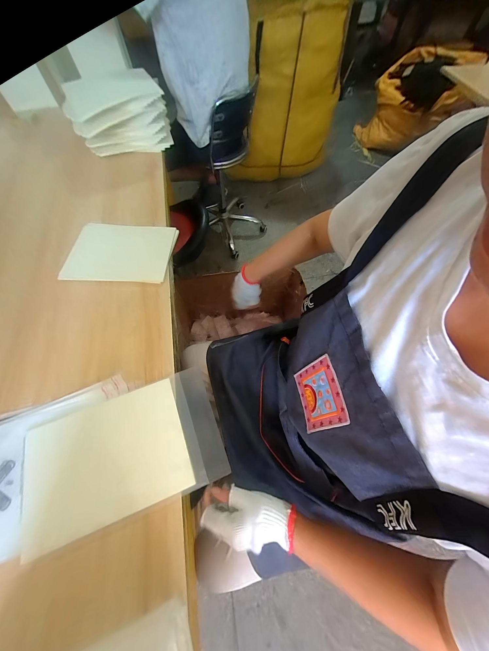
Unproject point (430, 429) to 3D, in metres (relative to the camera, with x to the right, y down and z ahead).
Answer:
(0.138, 0.077, 0.168)

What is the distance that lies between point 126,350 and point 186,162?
3.557ft

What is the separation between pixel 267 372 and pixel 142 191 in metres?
0.68

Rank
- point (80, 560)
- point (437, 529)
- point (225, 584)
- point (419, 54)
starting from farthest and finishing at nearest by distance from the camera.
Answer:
point (419, 54)
point (225, 584)
point (80, 560)
point (437, 529)

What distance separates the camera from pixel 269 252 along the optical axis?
520 mm

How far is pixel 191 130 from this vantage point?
1.03 metres

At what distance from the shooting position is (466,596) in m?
0.17

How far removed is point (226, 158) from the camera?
3.959ft

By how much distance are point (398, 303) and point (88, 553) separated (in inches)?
20.13

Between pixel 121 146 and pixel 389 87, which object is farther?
pixel 389 87

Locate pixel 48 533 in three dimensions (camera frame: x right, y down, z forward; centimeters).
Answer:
(-29.2, 31.0, 33.7)

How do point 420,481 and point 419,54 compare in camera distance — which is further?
point 419,54

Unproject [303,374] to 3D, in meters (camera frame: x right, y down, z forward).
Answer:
(0.084, 0.069, 0.319)

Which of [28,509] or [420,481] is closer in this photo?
[420,481]

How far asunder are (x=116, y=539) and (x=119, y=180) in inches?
33.14

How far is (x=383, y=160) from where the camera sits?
2.04 m

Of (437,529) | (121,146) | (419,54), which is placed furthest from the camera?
(419,54)

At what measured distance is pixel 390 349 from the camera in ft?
0.65

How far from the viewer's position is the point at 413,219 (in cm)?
19.9

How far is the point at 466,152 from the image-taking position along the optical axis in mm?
180

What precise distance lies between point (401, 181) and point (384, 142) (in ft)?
8.46

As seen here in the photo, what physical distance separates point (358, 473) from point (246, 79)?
1.43m

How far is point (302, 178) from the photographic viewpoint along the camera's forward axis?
77.58 inches
